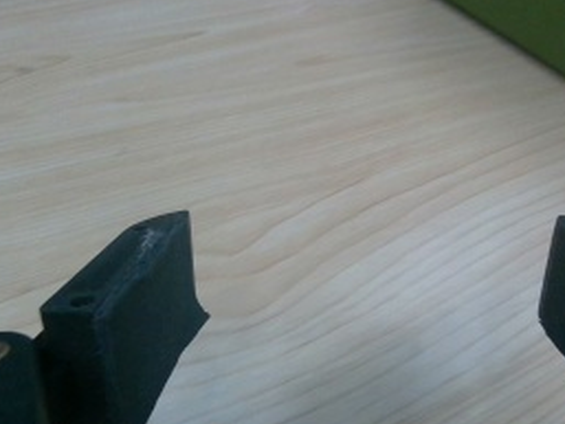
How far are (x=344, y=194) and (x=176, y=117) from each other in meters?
0.086

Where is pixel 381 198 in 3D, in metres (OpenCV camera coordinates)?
(0.038, -0.005, 0.179)

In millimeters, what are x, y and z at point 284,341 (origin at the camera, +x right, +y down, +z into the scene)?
(1, 38, 139)

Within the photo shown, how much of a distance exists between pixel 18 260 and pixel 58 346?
0.361 ft

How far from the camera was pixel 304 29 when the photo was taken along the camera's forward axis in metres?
0.274

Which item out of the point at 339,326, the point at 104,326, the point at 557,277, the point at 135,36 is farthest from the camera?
the point at 135,36

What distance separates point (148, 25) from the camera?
28.1 cm

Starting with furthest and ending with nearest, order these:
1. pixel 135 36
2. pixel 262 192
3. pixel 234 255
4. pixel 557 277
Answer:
pixel 135 36, pixel 262 192, pixel 234 255, pixel 557 277

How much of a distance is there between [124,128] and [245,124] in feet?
0.170

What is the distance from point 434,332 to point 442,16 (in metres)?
0.219

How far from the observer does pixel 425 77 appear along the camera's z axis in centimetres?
23.6

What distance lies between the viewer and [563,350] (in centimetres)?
8.9

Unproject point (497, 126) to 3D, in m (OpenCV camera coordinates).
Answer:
(0.097, -0.039, 0.207)

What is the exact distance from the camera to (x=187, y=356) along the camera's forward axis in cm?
13.7

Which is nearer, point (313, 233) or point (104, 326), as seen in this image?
point (104, 326)

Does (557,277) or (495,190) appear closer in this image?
(557,277)

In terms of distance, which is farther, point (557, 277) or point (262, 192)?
point (262, 192)

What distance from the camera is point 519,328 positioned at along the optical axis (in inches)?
5.40

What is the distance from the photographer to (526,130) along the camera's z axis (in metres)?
0.205

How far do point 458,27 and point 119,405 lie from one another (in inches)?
10.84

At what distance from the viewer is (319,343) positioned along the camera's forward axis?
0.138 m

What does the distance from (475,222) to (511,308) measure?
37mm

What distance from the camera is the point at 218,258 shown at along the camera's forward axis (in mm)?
161
